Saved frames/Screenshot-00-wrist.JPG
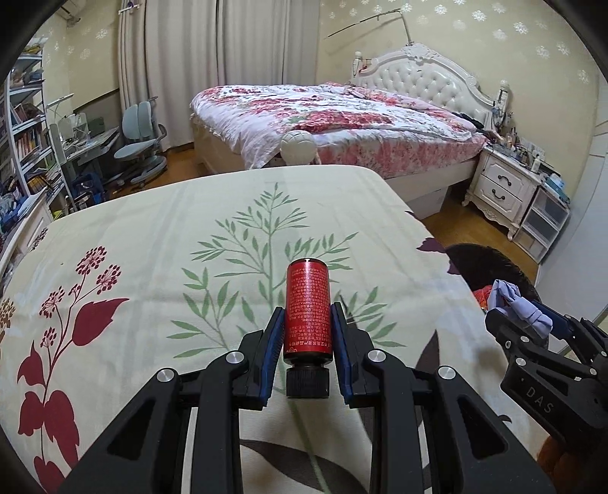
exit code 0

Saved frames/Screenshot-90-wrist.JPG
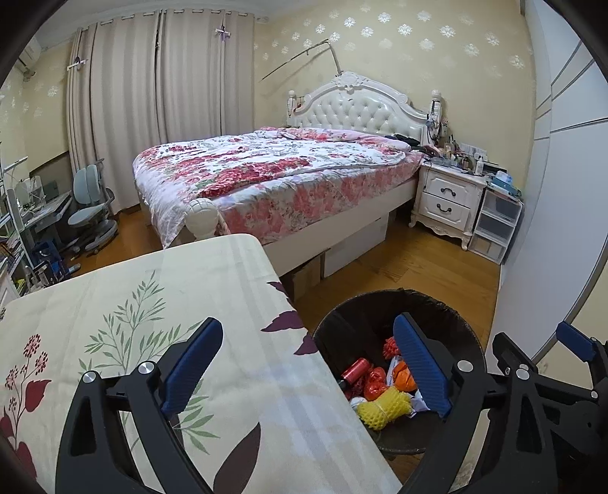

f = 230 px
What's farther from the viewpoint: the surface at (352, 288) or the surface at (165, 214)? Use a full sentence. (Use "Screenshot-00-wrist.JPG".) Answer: Comparing the surface at (165, 214) and the surface at (352, 288), the more distant object is the surface at (165, 214).
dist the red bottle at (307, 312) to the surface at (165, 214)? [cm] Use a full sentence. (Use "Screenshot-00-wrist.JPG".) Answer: The 3D distance between the red bottle at (307, 312) and the surface at (165, 214) comes to 27.3cm.
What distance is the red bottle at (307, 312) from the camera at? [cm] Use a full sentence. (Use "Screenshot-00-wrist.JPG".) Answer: The distance from the camera to the red bottle at (307, 312) is 10.4cm.
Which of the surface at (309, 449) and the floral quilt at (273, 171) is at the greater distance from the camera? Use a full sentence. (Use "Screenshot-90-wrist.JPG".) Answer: When the surface at (309, 449) and the floral quilt at (273, 171) are compared by camera distance, the farther is the floral quilt at (273, 171).
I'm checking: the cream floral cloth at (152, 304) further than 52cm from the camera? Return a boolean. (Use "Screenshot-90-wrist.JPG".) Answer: false
